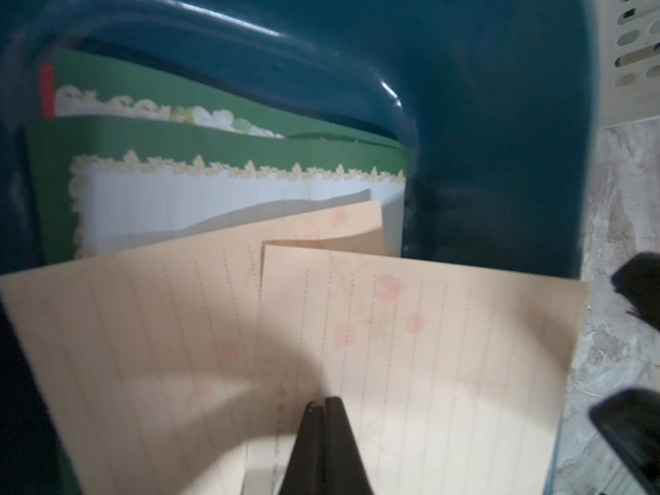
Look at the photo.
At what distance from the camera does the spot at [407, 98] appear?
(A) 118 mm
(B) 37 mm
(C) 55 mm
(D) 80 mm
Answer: A
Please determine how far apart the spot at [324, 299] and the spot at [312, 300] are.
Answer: 4 mm
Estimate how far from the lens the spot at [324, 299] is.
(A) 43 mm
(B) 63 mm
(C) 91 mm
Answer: C
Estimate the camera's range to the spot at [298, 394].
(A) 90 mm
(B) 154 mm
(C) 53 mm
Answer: A
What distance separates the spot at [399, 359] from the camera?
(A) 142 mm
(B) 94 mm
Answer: B
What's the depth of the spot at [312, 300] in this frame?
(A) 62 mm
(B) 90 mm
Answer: B
